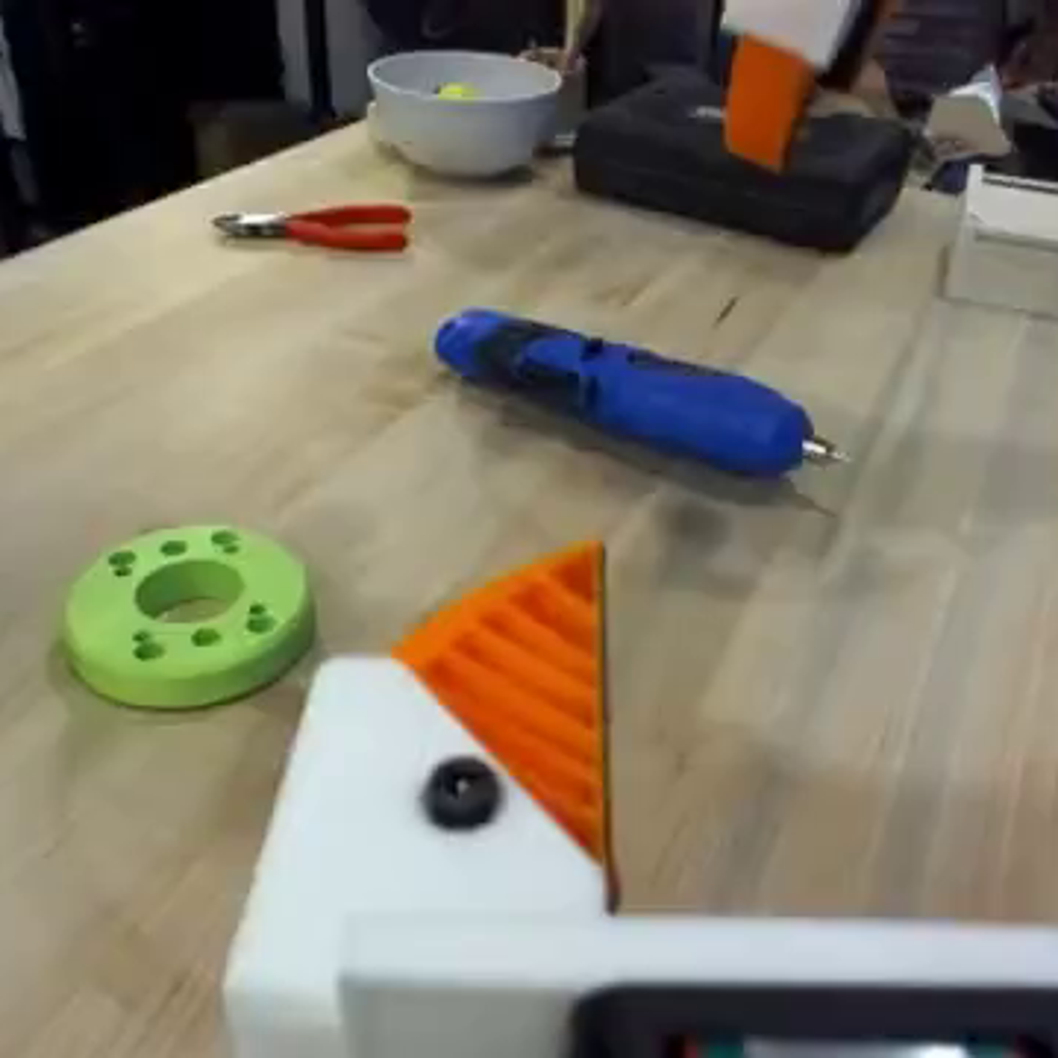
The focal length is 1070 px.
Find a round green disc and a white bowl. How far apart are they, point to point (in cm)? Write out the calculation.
Round green disc: at (186, 627), depth ≈ 38.3 cm
White bowl: at (462, 136), depth ≈ 80.5 cm
Gap across the image ≈ 33.8 cm
Depth gap = 80.5 - 38.3 = 42.2 cm
Straight-line distance = sqrt(gap across the image^2 + depth gap^2) = sqrt(33.8^2 + 42.2^2) = 54.1 cm
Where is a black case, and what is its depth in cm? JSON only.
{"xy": [656, 163], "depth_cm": 80.2}
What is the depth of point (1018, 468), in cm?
55.4
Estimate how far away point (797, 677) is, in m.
0.416
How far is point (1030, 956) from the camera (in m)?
0.101
